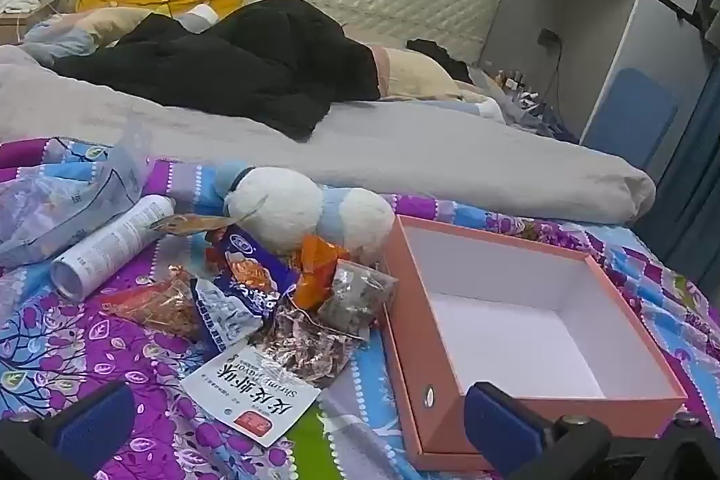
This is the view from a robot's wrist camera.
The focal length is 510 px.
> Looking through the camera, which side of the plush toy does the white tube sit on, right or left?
Left.
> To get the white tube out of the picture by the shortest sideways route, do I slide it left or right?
Left.
